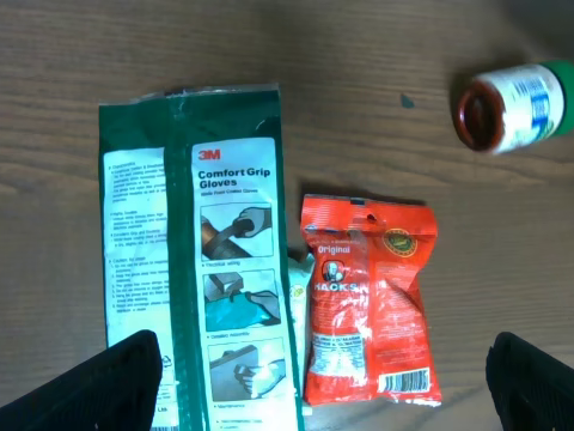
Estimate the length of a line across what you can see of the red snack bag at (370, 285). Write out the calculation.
Physical span ~ 15.3 cm
Endpoints: (368, 200), (373, 397)
Span in the image = sqrt((373 - 368)**2 + (397 - 200)**2) = 197 px
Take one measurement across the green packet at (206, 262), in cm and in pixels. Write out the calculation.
Physical span ~ 13.1 cm
Endpoints: (104, 270), (285, 257)
Span in the image = sqrt((285 - 104)**2 + (270 - 257)**2) = 181 px
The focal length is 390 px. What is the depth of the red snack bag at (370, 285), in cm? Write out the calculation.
Depth = focal length * physical span / span in the image = 390 * 15.3 / 197 = 30.3 cm
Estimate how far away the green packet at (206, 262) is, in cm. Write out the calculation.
Depth = focal length * physical span / span in the image = 390 * 13.1 / 181 = 28.2 cm
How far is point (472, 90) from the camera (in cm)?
32.4
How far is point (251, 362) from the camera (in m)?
0.26
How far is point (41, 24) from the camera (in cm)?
29.5
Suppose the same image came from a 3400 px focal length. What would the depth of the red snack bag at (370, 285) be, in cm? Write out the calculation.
Depth = focal length * physical span / span in the image = 3400 * 15.3 / 197 = 264.1 cm
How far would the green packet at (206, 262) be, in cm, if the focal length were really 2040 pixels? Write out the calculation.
Depth = focal length * physical span / span in the image = 2040 * 13.1 / 181 = 147.6 cm
